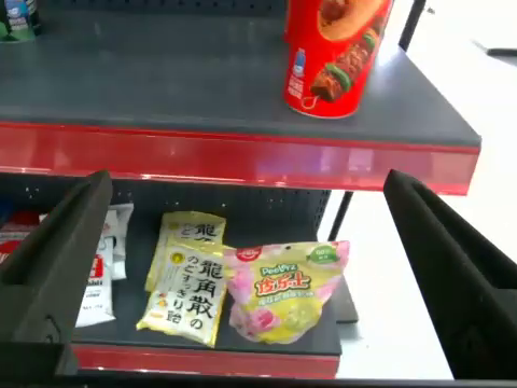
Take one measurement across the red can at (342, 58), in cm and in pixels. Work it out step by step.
Physical size ~ 6.2 cm
Edge pixels: (288, 58), (373, 59)
Size in pixels = sqrt((373 - 288)**2 + (59 - 58)**2) = 85 px
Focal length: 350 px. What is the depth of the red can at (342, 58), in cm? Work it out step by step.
Depth = focal length * physical size / size in pixels = 350 * 6.2 / 85 = 25.5 cm
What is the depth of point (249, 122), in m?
0.277
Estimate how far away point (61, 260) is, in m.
0.087
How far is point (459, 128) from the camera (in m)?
0.282
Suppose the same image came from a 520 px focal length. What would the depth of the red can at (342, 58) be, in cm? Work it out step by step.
Depth = focal length * physical size / size in pixels = 520 * 6.2 / 85 = 37.9 cm
